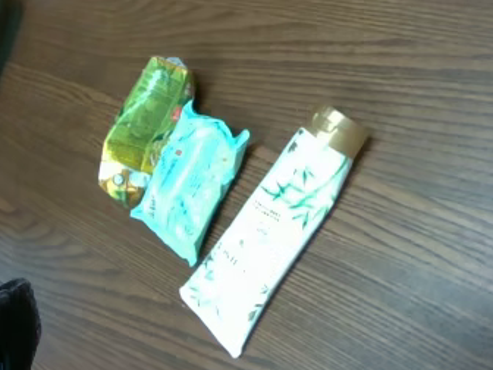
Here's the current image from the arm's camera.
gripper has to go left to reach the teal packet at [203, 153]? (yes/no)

Yes.

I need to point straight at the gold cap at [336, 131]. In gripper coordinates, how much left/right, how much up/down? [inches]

Right: 2.1 in, down: 3.1 in.

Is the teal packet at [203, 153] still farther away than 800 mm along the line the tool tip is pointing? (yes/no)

No.

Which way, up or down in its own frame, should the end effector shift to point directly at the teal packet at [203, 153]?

Down.

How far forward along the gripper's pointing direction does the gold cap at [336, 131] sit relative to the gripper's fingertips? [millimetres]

Roughly 258 mm.

